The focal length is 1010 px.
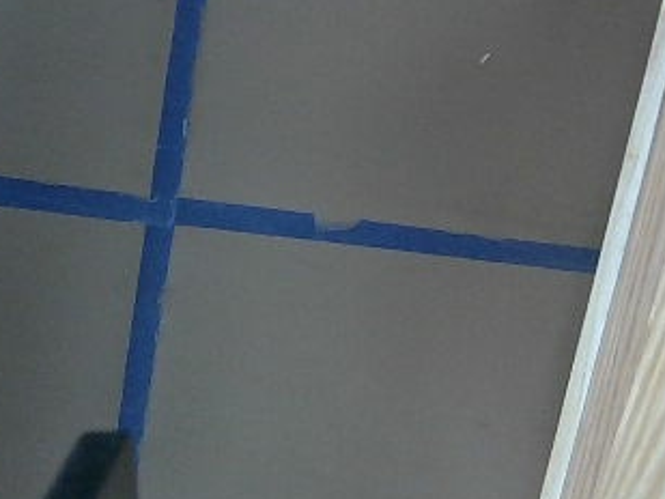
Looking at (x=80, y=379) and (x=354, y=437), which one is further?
(x=354, y=437)

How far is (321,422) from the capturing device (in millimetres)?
380

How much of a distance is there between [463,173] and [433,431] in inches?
4.00

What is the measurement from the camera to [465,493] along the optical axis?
0.401 metres

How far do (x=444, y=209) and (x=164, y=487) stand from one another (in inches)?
5.68

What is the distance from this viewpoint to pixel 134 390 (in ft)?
1.187

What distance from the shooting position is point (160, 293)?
0.354 metres

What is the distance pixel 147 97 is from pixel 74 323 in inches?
3.24

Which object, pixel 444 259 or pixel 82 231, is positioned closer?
pixel 82 231

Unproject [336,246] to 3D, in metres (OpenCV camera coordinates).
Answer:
(0.002, -0.001, 0.362)

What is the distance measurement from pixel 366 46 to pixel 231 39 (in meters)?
0.047

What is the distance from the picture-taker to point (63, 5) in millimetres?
322

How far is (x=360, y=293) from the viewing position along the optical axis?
14.52 inches

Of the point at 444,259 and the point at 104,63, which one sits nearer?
the point at 104,63

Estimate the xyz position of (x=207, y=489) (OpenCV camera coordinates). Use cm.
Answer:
(-4.6, 8.9, 37.8)

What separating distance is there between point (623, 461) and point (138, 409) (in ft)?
0.675

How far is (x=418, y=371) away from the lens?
382mm

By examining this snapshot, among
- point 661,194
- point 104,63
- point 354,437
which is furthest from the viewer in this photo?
point 354,437

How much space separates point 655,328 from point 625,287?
176 mm

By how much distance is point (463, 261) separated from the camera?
1.225 ft

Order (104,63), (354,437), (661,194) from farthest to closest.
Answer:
(354,437) > (661,194) > (104,63)

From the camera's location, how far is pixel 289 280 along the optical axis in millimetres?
362

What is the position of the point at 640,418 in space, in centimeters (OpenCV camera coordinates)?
(6.1, 3.3, 19.9)
